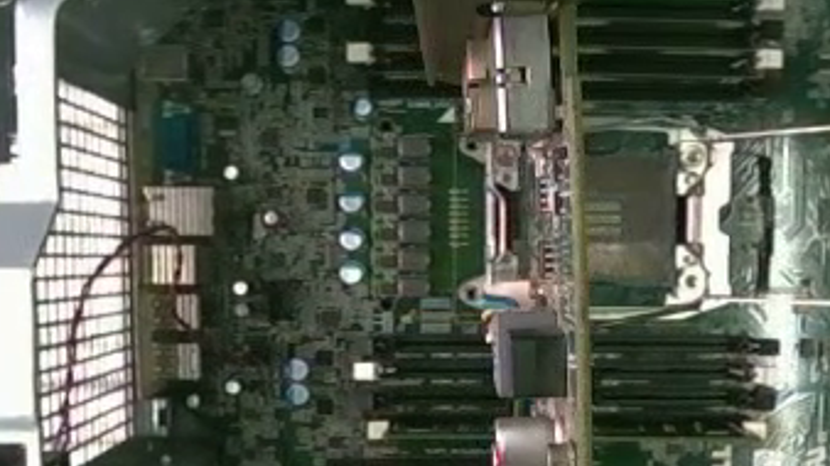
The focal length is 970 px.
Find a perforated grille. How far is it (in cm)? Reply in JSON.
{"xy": [79, 334], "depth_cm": 27.9}
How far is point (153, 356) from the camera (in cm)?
34.6
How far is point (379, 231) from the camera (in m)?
0.362
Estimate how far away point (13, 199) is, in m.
0.227
